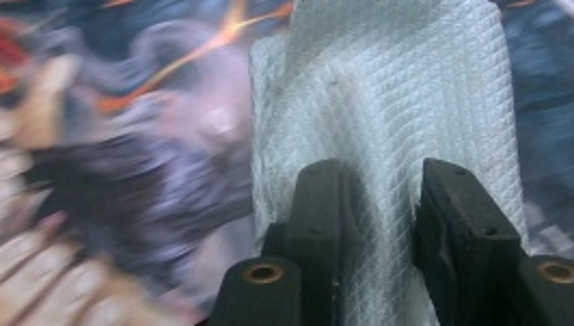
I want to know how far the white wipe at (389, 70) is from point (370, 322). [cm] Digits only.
5.6

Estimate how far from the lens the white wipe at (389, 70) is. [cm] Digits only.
10.7

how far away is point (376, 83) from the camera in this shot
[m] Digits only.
0.104

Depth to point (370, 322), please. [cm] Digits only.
8.9

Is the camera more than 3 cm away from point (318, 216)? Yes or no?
yes

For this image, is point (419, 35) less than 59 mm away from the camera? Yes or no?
no

